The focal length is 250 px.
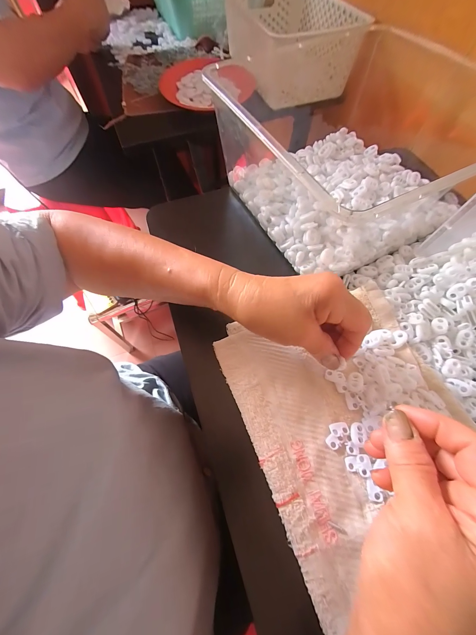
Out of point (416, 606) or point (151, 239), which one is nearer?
point (416, 606)

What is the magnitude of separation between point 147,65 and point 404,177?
2.185 feet

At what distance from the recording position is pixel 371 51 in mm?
385

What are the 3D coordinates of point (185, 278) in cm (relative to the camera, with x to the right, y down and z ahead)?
(-4.7, -3.5, 22.2)

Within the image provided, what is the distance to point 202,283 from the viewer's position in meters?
0.216

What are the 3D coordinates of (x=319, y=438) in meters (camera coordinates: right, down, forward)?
(0.081, 0.120, 0.243)

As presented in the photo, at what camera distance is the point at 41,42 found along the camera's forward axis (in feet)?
1.437

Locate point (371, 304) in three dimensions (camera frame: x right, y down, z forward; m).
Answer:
(0.159, -0.016, 0.295)

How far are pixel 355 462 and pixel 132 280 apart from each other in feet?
0.927

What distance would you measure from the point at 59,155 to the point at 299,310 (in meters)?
0.828

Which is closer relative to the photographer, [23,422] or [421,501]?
[421,501]

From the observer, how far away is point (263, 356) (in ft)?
0.917

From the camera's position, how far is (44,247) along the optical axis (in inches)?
9.24

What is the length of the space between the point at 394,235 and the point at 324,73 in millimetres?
425

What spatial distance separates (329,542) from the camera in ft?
0.670

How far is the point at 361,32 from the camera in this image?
0.451 meters

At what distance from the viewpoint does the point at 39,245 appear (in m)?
0.231

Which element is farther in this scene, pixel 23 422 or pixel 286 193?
pixel 286 193

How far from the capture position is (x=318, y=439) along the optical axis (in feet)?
0.798

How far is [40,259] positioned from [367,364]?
1.128 feet

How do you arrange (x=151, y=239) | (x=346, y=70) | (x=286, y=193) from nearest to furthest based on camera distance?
(x=151, y=239) → (x=286, y=193) → (x=346, y=70)

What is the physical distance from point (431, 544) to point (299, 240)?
0.304 metres

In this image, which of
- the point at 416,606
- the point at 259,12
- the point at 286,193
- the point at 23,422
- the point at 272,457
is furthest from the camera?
the point at 259,12
